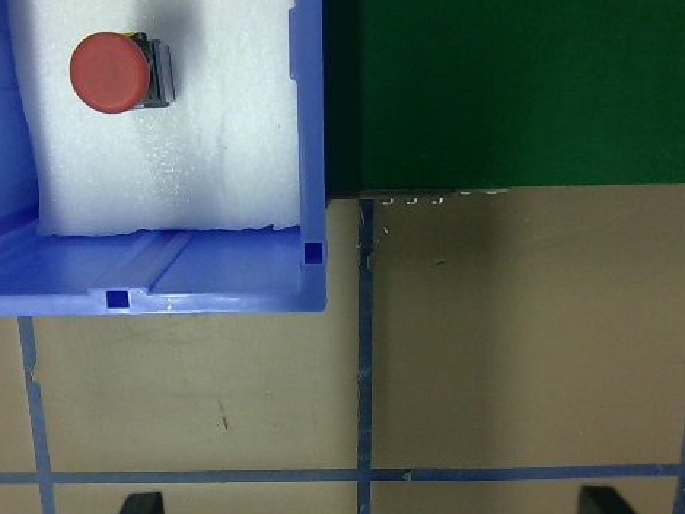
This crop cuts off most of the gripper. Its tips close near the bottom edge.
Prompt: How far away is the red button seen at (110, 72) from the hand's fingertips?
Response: approximately 249 millimetres

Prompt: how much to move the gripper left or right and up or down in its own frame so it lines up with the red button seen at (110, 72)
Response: 112 millimetres to the left, then 130 millimetres up

